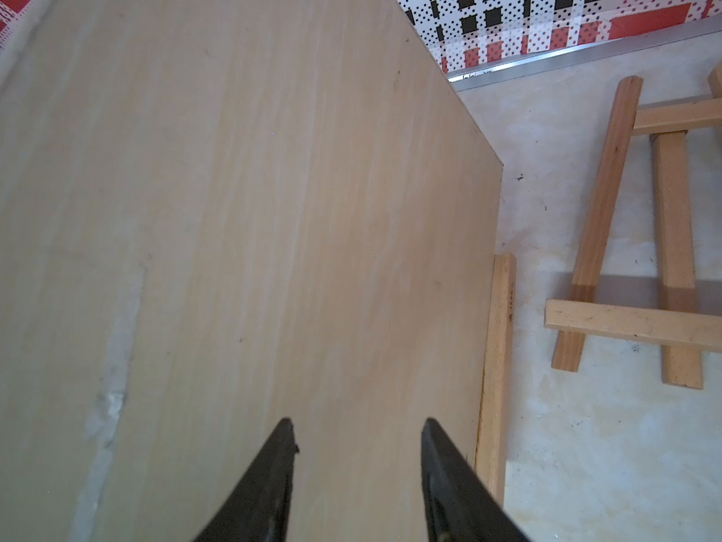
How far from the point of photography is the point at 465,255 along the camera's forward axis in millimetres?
255

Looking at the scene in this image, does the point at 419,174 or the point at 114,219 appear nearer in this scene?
the point at 114,219

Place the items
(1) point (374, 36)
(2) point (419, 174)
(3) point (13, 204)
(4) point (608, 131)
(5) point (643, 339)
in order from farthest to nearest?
(4) point (608, 131) → (5) point (643, 339) → (2) point (419, 174) → (1) point (374, 36) → (3) point (13, 204)

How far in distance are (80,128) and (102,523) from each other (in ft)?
0.335

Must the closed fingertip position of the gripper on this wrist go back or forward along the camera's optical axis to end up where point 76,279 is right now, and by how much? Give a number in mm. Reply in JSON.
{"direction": "back", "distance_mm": 17}

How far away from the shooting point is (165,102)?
0.094 metres

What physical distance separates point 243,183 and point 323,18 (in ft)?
0.286

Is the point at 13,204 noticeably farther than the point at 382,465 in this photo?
No

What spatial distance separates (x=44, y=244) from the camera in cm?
7.4

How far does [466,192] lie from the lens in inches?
10.17

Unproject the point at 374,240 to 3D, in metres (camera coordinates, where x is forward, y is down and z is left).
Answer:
(0.169, -0.016, -0.008)

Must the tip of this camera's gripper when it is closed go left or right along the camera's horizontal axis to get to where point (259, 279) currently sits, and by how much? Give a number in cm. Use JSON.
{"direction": "left", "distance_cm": 3.8}

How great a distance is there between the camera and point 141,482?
0.091 m

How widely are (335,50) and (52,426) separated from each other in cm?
16.7

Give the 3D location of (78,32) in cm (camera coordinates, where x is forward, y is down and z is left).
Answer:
(7.9, -6.0, 7.6)

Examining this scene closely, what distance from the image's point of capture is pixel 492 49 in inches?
17.26

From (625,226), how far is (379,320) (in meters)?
0.281

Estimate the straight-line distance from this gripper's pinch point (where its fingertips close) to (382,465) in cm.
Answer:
9.5

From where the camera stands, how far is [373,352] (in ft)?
0.553

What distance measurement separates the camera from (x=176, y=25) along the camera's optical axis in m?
0.096

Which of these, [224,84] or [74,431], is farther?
[224,84]

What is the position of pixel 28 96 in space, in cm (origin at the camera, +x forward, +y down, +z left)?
(7.2, -4.0, 8.3)

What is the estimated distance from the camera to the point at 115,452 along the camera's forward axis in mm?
86

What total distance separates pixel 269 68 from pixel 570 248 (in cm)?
31.8

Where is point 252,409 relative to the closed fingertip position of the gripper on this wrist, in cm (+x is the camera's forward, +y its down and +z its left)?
(2.1, 0.1, 4.0)

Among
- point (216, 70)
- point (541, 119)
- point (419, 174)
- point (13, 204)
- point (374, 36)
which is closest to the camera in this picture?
point (13, 204)

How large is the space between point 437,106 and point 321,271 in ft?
0.509
